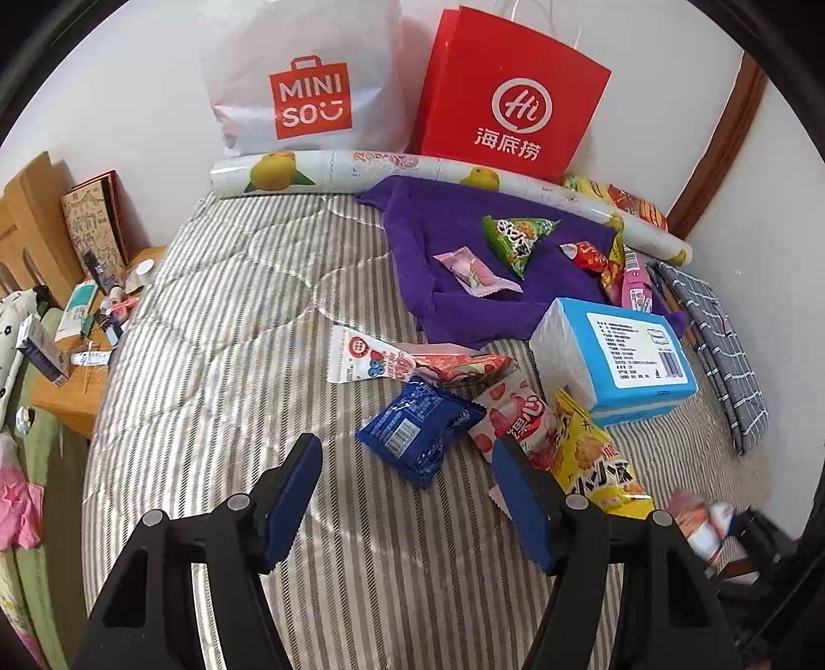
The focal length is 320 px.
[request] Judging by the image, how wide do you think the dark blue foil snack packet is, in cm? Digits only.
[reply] 5.6
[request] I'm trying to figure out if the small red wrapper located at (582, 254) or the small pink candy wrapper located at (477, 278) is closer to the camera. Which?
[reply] small pink candy wrapper
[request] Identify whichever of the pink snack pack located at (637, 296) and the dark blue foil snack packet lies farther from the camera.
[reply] pink snack pack
